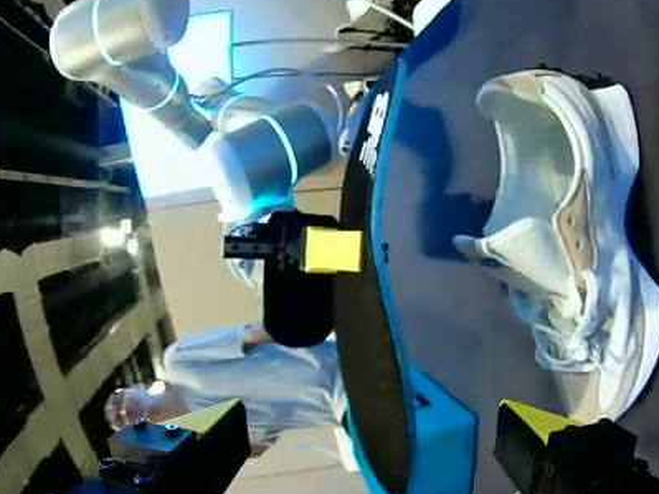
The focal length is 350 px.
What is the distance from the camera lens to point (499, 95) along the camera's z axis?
0.201 m

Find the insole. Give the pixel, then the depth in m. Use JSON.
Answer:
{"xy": [354, 314], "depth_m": 0.194}

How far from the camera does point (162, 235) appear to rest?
7.469 ft

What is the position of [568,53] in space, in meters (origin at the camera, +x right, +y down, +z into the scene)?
(0.214, -0.189, 0.232)

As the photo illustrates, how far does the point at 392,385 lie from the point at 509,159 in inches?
7.86

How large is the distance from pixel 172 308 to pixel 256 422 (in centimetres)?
158.8

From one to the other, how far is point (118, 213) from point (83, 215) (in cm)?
85.7

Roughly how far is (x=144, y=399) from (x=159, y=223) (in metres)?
1.590

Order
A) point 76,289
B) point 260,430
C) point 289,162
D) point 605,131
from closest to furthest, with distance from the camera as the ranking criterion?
point 605,131, point 289,162, point 260,430, point 76,289

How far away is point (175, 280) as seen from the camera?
2.334m

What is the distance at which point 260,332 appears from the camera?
1.051m

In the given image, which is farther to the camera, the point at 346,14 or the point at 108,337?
the point at 108,337

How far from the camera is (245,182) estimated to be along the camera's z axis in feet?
1.318

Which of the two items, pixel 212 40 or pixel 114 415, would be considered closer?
pixel 114 415

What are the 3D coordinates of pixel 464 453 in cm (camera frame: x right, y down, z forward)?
(20.8, 32.7, 45.3)

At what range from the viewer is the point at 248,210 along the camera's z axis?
423mm

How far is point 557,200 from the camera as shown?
250 millimetres

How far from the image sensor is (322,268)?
200 mm
